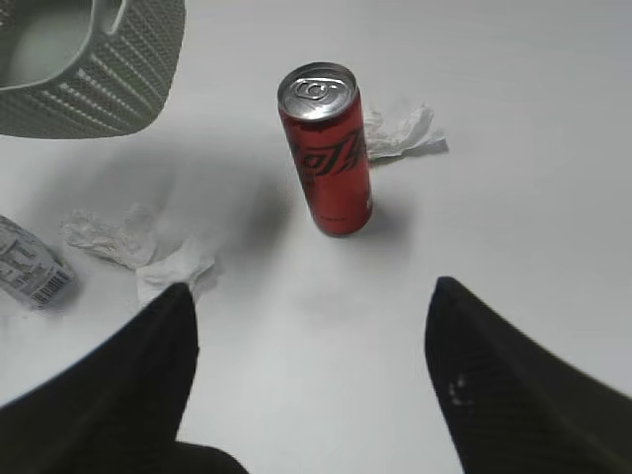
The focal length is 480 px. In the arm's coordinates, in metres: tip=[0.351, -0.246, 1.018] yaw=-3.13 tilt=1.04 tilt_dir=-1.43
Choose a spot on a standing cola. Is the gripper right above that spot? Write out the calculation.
Standing cola: at (326, 148)
Going straight down, the gripper lands at: (385, 461)
Offset right in the image ~ -0.013 m
Offset up in the image ~ 0.171 m
Image right, in the arm's axes = (cos(yaw), sin(yaw)) = (cos(-3.13), sin(-3.13)) = (-1.000, -0.012)
Image up, in the arm's axes = (-sin(yaw), cos(yaw)) = (0.012, -1.000)
Move = offset right * image right + offset up * image up = -0.013 * (-1.000, -0.012) + 0.171 * (0.012, -1.000) = (0.015, -0.171) m
Target = tip + move = (0.351, -0.246) + (0.015, -0.171) = (0.366, -0.417) m
Length of the move = sqrt(0.015**2 + (-0.171)**2) = 0.172 m
Lined up (within 0.02 m)? 0.172 >= 0.02, so no
